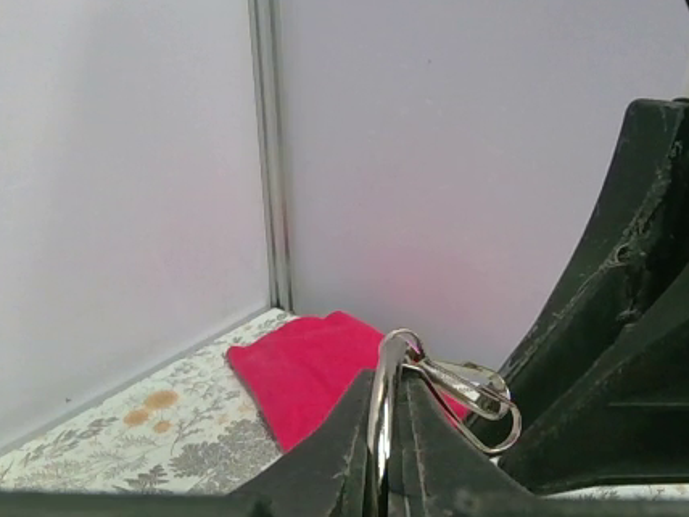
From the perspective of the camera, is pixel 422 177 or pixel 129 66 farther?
pixel 422 177

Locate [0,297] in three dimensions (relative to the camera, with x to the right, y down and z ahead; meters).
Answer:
(-0.363, 0.042, 0.690)

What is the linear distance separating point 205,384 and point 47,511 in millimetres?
800

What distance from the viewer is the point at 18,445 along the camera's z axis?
705 millimetres

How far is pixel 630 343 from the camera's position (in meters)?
0.16

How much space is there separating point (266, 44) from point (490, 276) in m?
0.43

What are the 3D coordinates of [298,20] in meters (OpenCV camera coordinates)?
(-0.058, -0.310, 0.853)

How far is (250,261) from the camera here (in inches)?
38.37

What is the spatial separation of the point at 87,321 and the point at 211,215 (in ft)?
0.72

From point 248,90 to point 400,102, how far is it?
22.8 cm

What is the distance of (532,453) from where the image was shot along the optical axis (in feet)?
0.50

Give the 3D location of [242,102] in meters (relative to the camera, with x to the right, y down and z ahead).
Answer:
(-0.138, -0.212, 0.892)

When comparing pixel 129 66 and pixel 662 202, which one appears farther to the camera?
pixel 129 66

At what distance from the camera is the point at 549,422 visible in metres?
0.15

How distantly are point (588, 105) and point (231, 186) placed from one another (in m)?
0.49

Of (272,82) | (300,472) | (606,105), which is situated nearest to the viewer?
(300,472)

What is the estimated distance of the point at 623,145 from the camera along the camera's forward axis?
7.39 inches

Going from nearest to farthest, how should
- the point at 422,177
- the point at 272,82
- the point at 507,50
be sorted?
the point at 507,50 < the point at 422,177 < the point at 272,82

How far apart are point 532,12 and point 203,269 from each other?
0.54 metres

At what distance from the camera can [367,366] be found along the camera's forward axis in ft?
2.60

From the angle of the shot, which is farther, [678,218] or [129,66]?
[129,66]

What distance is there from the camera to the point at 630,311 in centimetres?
17.5

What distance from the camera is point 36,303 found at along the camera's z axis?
723mm
